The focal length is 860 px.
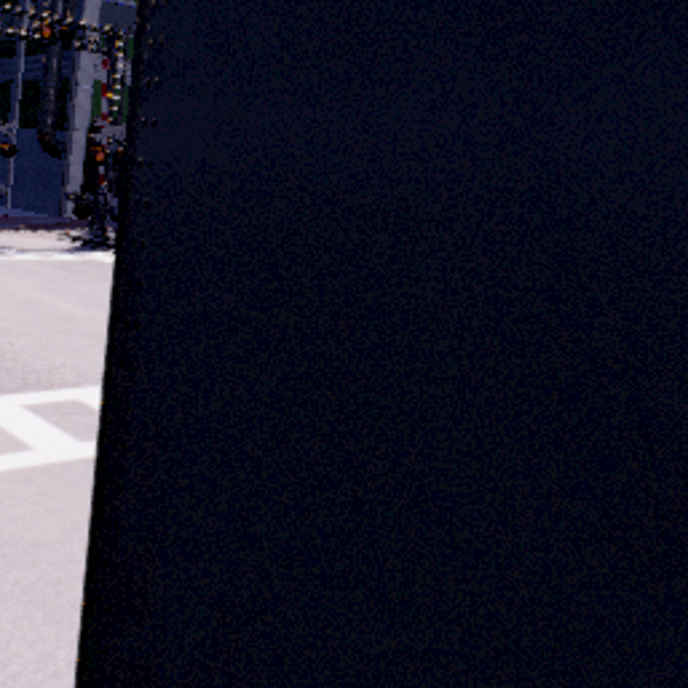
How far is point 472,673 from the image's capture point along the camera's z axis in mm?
1719

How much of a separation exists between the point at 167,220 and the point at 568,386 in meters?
1.35

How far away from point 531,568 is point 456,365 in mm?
378

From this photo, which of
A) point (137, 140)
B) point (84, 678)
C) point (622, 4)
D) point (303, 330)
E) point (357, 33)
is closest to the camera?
point (622, 4)

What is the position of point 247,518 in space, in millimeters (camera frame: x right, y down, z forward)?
(-234, 402, 2207)

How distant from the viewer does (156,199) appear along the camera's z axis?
246 centimetres

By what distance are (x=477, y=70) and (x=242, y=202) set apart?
2.59 ft

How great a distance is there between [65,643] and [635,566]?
575cm

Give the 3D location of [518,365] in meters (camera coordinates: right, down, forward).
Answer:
(0.32, 0.03, 1.59)

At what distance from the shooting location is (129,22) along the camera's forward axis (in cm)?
4697

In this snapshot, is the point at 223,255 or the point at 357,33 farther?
the point at 223,255

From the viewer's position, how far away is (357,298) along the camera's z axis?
188cm

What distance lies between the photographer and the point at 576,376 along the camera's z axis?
4.92 ft

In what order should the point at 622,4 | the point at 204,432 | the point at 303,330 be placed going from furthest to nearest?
the point at 204,432
the point at 303,330
the point at 622,4

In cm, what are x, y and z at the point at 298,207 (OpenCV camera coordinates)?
(-11, -33, 201)

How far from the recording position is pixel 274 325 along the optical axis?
6.87ft

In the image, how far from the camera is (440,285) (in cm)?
171

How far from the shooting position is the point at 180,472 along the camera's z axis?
2418 millimetres

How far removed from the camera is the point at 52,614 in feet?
22.2

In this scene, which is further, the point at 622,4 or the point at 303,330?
the point at 303,330

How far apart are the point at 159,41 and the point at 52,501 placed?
7195 mm

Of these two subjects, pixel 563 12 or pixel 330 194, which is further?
pixel 330 194

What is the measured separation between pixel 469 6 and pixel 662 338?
73 cm
